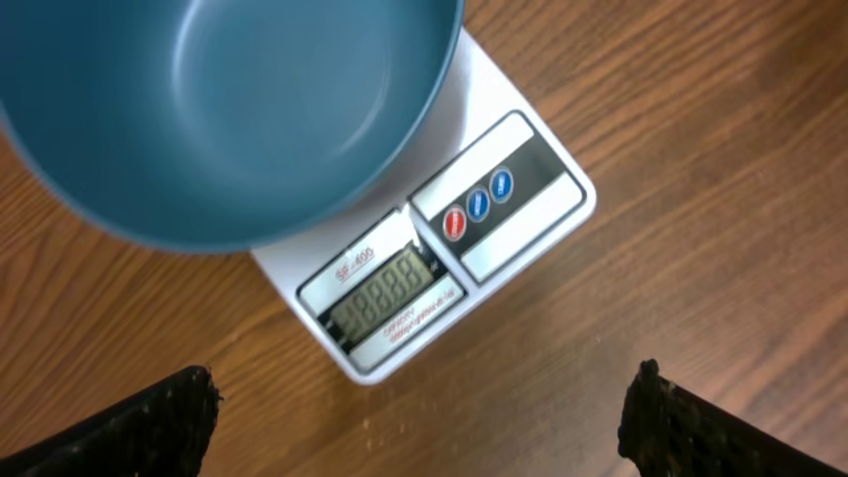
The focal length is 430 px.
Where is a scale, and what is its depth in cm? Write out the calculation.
Position in the image: (497, 199)
Opposite edges: (299, 320), (536, 115)
Size in pixels = sqrt((536 - 299)^2 + (320 - 115)^2) = 313 px
Physical size: about 15.1 cm
Distance = focal length * physical size / size in pixels = 430 * 15.1 / 313 = 20.7 cm
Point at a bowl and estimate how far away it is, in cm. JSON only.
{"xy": [227, 107], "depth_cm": 20.2}
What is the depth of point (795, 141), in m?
0.20
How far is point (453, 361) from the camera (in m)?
0.22
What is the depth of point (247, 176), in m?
0.20
